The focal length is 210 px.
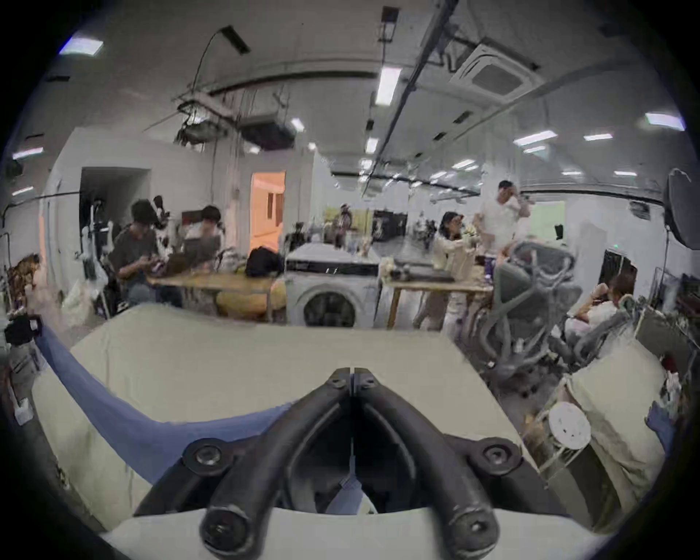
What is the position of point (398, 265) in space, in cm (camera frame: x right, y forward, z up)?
(34.7, 144.6, 10.3)

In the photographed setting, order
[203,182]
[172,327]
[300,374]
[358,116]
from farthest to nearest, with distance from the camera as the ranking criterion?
[358,116]
[203,182]
[172,327]
[300,374]

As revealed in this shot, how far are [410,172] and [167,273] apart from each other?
866.5 centimetres

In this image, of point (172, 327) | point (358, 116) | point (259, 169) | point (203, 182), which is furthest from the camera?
point (358, 116)

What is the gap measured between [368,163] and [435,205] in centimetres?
320.1

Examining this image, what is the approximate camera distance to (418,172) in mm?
7497

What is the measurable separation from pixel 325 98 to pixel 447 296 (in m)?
6.905

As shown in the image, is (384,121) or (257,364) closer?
(257,364)

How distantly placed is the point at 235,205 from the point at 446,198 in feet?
25.571

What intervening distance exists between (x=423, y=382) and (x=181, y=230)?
5436 millimetres

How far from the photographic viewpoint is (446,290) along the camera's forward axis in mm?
1252

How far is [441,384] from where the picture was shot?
66.7 cm

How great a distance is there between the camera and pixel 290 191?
560.6cm

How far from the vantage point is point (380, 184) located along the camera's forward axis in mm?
7660

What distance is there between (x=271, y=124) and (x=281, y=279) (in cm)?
474.1

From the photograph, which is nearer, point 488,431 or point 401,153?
point 488,431

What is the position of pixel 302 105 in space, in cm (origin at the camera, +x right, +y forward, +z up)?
(-159.1, 520.6, 586.9)

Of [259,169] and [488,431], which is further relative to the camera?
[259,169]

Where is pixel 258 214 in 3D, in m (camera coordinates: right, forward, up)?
(-2.807, 5.767, 2.007)

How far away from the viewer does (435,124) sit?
603.9 cm

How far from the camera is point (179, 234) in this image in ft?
12.315

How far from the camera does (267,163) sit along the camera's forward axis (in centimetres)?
527.5

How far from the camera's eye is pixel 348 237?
135.5 cm
